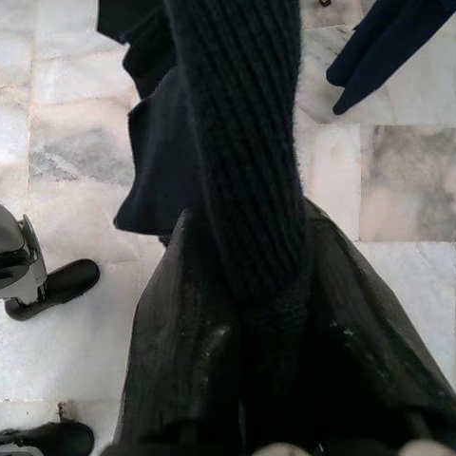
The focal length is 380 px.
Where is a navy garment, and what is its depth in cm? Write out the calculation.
Position in the image: (367, 54)
Opposite edges: (363, 20), (405, 61)
Apparent span = sqrt((405 - 363)**2 + (61 - 20)**2) = 59 px
Real span ~ 11.4 cm
Depth = focal length * real span / apparent span = 380 * 11.4 / 59 = 73.4 cm
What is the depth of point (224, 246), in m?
0.062
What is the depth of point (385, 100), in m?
0.969
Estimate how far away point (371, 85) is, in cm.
77.2
